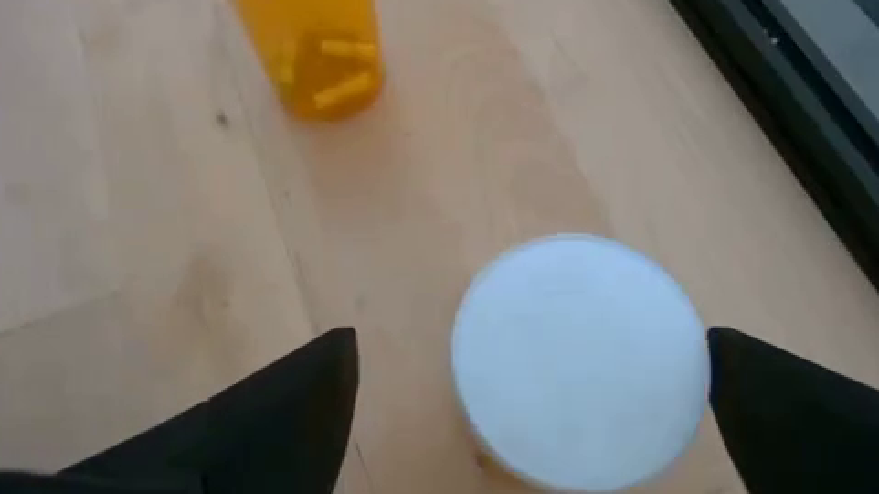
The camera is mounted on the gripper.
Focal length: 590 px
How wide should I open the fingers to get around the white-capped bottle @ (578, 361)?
43 mm wide.
